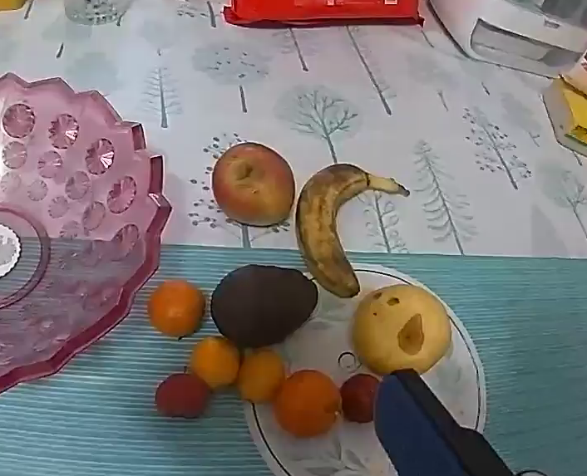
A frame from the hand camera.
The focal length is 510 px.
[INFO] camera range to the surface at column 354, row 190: 45.4 centimetres
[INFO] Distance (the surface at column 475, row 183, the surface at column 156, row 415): 40.0 centimetres
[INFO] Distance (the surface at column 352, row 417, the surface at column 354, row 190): 19.9 centimetres
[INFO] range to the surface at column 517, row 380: 40.9 centimetres
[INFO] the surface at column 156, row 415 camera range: 31.7 centimetres
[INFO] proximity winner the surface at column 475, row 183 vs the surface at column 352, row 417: the surface at column 352, row 417
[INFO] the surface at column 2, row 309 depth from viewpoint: 32.1 centimetres
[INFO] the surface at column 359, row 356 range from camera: 36.5 centimetres
